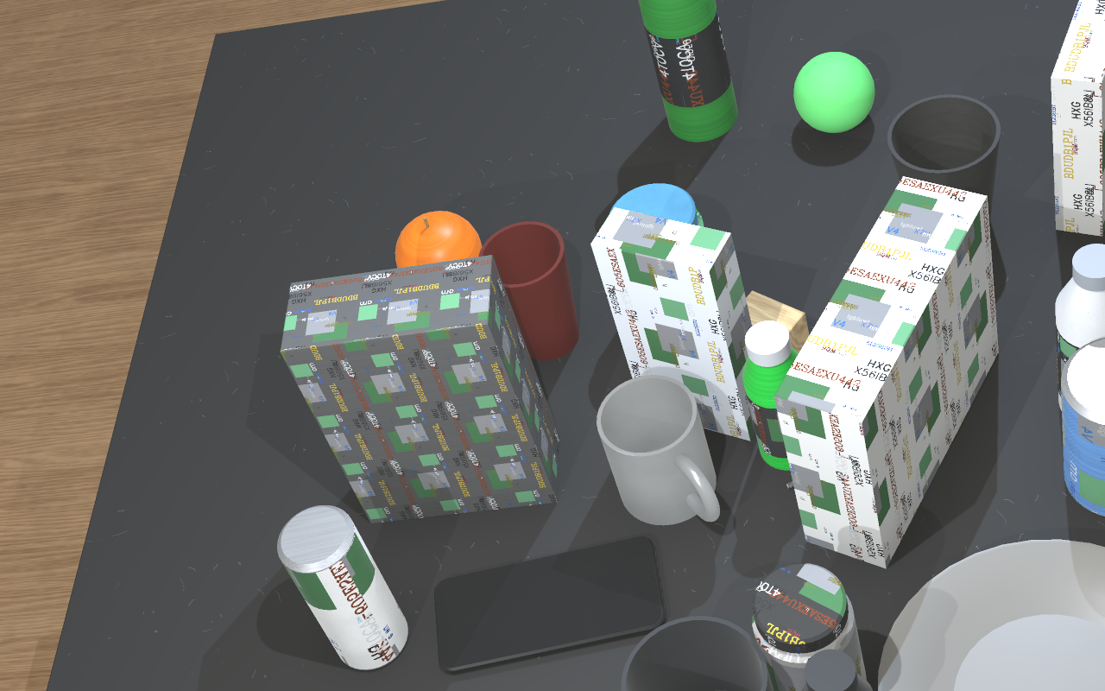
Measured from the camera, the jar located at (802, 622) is 4 feet away.
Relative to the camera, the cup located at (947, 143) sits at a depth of 5 feet.
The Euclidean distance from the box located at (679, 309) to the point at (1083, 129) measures 1 foot.
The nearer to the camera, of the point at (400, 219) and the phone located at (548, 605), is the phone located at (548, 605).
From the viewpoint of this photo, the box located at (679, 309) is 4 feet away.
